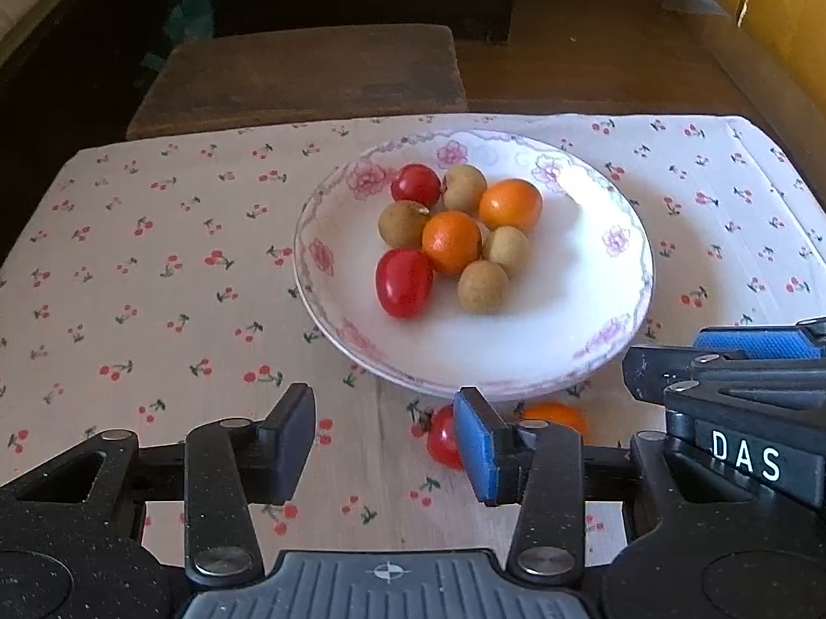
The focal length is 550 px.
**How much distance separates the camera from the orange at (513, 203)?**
29.3 centimeters

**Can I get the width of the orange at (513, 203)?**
3.6 centimeters

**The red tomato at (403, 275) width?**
2.8 centimeters

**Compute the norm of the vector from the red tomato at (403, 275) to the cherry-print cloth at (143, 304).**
15.2 centimeters

